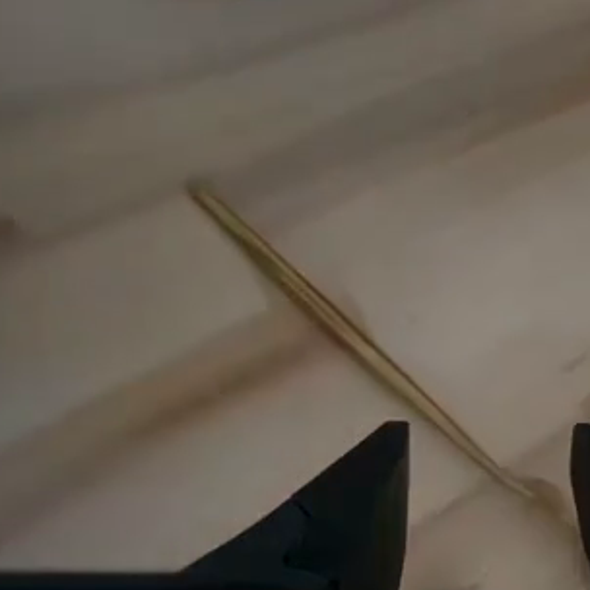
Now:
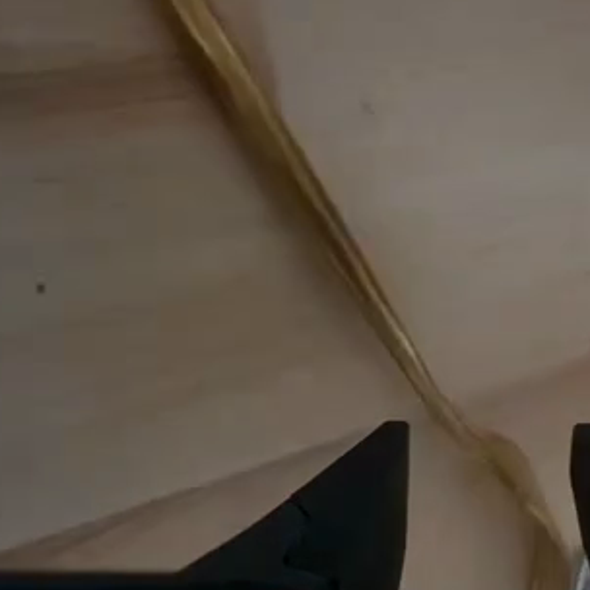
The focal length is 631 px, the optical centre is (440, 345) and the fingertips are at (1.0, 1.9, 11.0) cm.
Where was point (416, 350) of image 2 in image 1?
[472, 442]
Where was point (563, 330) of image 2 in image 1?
[559, 402]
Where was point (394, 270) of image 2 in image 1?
[451, 401]
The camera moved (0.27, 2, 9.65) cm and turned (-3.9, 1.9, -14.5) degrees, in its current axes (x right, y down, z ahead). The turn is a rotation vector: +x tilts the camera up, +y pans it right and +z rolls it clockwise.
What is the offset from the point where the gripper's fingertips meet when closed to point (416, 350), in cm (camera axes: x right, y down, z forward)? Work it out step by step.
In image 1: (472, 442)
Lens distortion: small
Without the rotation = (472, 442) rotated by (3.9, -1.9, 14.5) degrees = (431, 401)
Disparity in y = 401 - 350 = 51 px
Pixels from centre = 401 - 345 = 56 px
Depth = (focal length × move down - pixels from centre × move ahead) / disparity = (631 × 2 - 56 × 9.65) / 51 = (1262 - 540.4) / 51 = 721.6 / 51 = 14.1 cm
Right of the camera = (x - centre x) × depth / focal length = (416 - 440) × 14.1 / 631 = -0.5 cm
Down from the camera = (y - centre y) × depth / focal length = (350 - 345) × 14.1 / 631 = 0.1 cm
From the fingertips = (right, down, depth) - fingertips = (-0.5, 0.1, 14.1) - (1.0, 1.9, 11.0) = (-1.5, -1.8, 3.1) cm
Would the fingertips close on that exact spot? no
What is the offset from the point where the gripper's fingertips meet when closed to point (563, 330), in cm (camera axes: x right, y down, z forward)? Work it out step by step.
In image 1: (559, 402)
Lens distortion: small
Without the rotation = (559, 402) rotated by (3.9, -1.9, 14.5) degrees = (525, 384)
Disparity in y = 384 - 330 = 54 px
Pixels from centre = 384 - 345 = 39 px
Depth = (focal length × move down - pixels from centre × move ahead) / disparity = (631 × 2 - 39 × 9.65) / 54 = (1262 - 376.35) / 54 = 885.65 / 54 = 16.4 cm
Right of the camera = (x - centre x) × depth / focal length = (563 - 440) × 16.4 / 631 = 3.2 cm
Down from the camera = (y - centre y) × depth / focal length = (330 - 345) × 16.4 / 631 = -0.4 cm
From the fingertips = (right, down, depth) - fingertips = (3.2, -0.4, 16.4) - (1.0, 1.9, 11.0) = (2.2, -2.3, 5.4) cm
Would the fingertips close on that exact spot? no
